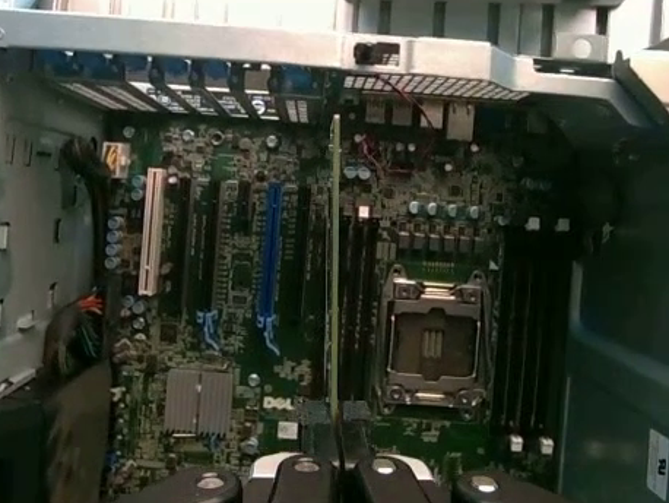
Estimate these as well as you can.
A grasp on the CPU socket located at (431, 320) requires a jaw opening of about 0.069 m.
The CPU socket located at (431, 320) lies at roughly 0.394 m from the camera.
